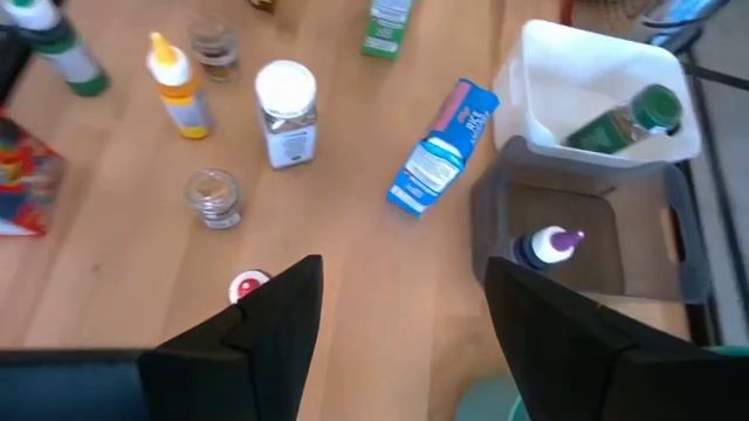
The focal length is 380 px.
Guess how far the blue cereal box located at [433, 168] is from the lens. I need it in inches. I'd estimate 11.6 in.
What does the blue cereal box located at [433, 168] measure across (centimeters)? Something like 3.4 cm.
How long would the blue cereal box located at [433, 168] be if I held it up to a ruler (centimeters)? Somewhere around 13.1 cm.
